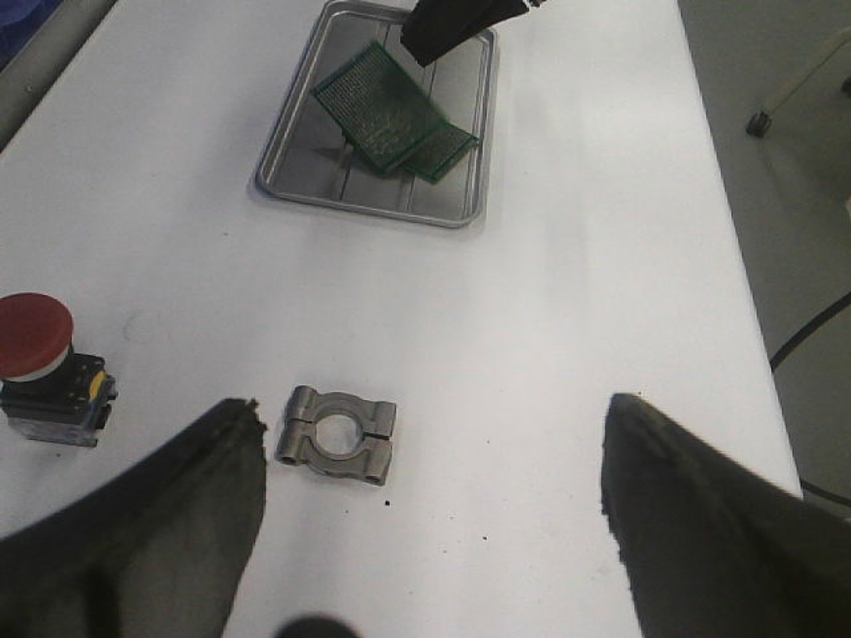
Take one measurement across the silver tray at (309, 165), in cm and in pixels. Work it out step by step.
True span: about 14.6 cm
Edge pixels: (289, 94), (487, 129)
Span in pixels = sqrt((487 - 289)^2 + (129 - 94)^2) = 201 px
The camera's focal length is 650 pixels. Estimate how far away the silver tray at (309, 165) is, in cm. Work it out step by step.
Depth = focal length * true span / span in pixels = 650 * 14.6 / 201 = 47.2 cm
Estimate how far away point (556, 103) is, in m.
0.519
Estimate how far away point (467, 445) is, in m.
0.334
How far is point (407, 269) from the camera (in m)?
0.399
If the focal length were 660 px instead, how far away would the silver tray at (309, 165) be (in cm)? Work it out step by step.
Depth = focal length * true span / span in pixels = 660 * 14.6 / 201 = 47.9 cm
